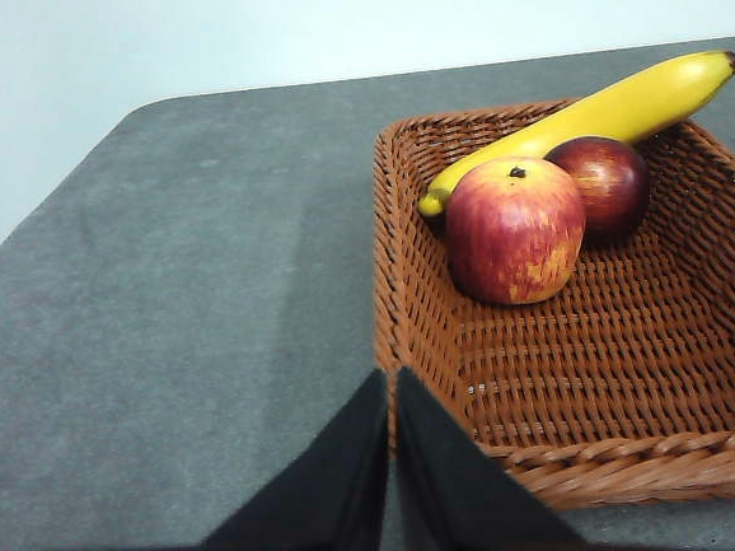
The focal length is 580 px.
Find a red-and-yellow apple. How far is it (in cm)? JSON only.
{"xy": [514, 214], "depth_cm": 26.6}
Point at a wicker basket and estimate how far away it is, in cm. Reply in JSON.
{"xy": [635, 386], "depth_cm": 25.5}
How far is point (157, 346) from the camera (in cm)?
31.9
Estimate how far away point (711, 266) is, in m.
0.30
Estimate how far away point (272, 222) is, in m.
0.42
